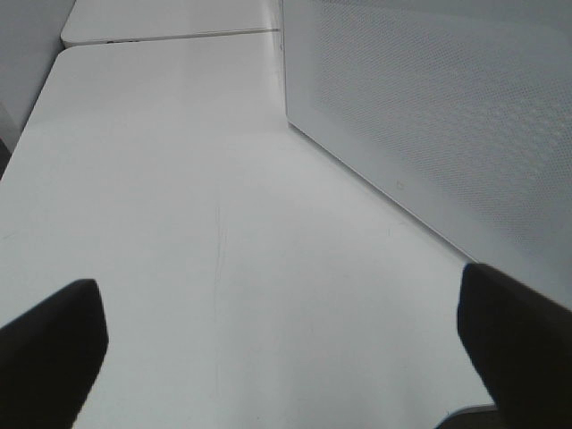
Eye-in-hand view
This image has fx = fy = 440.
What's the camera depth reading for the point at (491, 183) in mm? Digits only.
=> 342
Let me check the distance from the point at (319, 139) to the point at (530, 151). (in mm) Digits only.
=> 257
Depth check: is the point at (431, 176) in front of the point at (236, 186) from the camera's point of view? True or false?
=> True
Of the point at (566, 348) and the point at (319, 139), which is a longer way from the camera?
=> point at (319, 139)
